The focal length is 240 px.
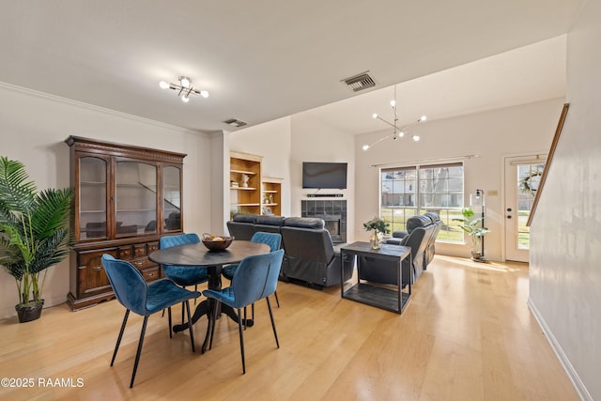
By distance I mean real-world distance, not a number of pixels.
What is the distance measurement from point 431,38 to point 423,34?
9cm

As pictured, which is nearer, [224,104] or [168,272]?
[168,272]

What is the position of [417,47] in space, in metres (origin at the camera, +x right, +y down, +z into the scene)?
(0.93, -1.21, 1.90)

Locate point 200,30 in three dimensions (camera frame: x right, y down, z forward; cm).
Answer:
(-71, -121, 171)

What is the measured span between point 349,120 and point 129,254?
16.4ft

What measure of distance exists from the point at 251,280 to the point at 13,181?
8.96 ft

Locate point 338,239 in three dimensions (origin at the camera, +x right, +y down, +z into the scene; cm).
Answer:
(97, 99, 616)

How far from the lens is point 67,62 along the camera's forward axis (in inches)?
83.0

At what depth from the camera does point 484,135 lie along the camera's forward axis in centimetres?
494

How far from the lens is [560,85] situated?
3850 millimetres

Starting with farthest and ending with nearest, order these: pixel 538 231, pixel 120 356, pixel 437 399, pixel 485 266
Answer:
pixel 485 266 > pixel 538 231 > pixel 120 356 > pixel 437 399

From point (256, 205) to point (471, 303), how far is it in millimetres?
3772

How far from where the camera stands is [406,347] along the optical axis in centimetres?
201

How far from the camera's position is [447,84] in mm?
3824

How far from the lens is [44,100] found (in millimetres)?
2775

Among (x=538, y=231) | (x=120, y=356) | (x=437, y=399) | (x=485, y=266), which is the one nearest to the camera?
(x=437, y=399)

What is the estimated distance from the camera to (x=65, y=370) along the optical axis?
1.78 metres

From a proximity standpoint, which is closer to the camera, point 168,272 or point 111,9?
point 111,9

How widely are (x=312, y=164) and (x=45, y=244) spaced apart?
4773 millimetres

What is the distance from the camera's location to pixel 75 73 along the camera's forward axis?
2.29 m

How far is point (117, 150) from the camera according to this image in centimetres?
304

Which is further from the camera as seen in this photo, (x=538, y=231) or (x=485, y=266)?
(x=485, y=266)

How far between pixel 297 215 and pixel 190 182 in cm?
268
